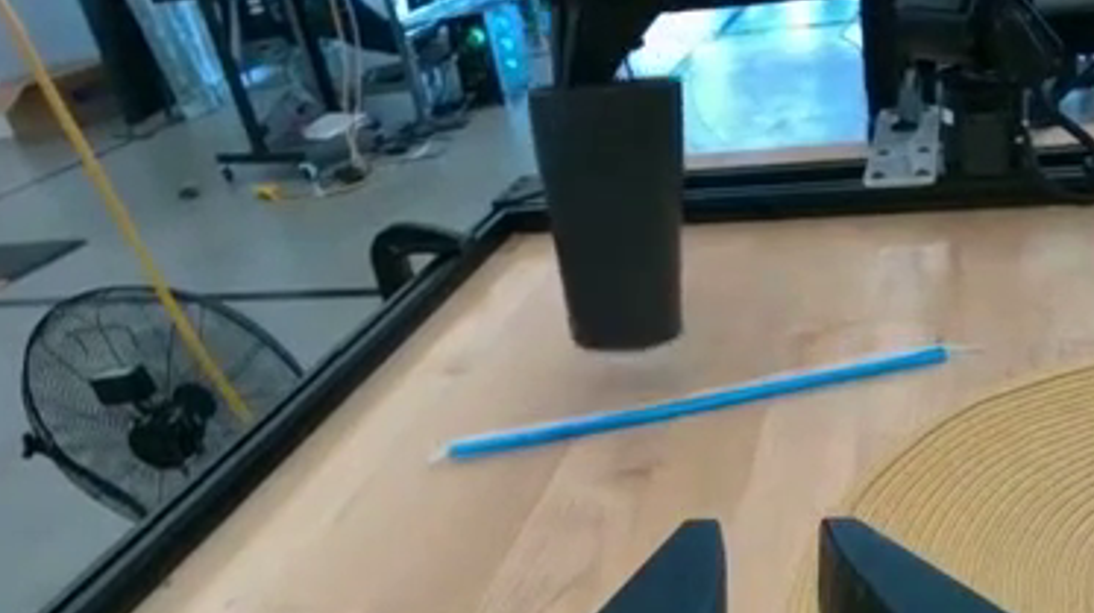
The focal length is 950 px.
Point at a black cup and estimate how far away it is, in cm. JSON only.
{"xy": [605, 127], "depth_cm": 44.5}
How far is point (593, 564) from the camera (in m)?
0.397
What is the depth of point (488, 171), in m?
3.927
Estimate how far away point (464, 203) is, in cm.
362.3
